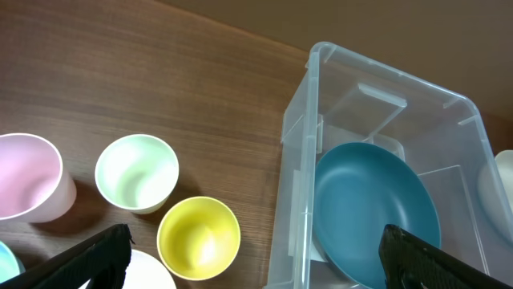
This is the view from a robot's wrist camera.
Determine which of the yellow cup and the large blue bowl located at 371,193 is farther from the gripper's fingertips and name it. the large blue bowl
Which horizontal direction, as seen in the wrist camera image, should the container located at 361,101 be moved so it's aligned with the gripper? left
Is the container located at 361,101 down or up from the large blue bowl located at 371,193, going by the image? up
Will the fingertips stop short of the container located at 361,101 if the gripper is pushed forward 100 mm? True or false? true
